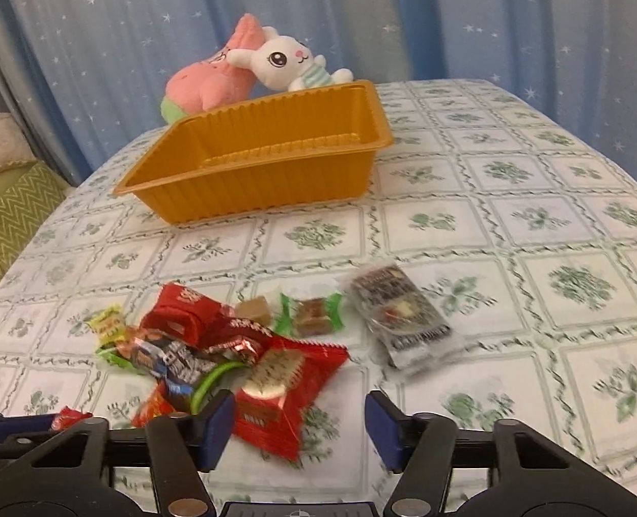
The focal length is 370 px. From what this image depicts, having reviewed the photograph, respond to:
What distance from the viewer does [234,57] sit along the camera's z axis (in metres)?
0.543

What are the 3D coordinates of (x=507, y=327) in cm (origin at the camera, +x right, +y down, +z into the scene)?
(11.6, 3.9, 21.1)

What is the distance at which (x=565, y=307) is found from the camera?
0.697 feet

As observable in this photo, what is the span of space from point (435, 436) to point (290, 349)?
0.131 metres

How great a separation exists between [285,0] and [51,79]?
0.934 metres

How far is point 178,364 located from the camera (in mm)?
213

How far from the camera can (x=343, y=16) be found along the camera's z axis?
72.3cm

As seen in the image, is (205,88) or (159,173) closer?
(159,173)

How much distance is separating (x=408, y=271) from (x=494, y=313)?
70mm

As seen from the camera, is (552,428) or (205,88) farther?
(205,88)

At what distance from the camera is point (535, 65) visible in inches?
27.38

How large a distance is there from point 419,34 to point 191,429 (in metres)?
0.885

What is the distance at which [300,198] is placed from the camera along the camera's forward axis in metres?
0.360

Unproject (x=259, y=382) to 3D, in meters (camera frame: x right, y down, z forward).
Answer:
(-0.029, 0.061, 0.178)

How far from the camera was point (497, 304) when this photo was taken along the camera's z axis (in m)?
0.228

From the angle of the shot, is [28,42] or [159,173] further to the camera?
[28,42]

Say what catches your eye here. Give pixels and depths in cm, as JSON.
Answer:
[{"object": "large red packet", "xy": [281, 392], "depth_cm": 17.0}, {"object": "grey-black packet", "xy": [402, 319], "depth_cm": 20.8}, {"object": "blue starred curtain", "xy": [503, 16], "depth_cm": 62.5}]

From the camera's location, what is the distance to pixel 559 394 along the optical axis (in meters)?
0.167
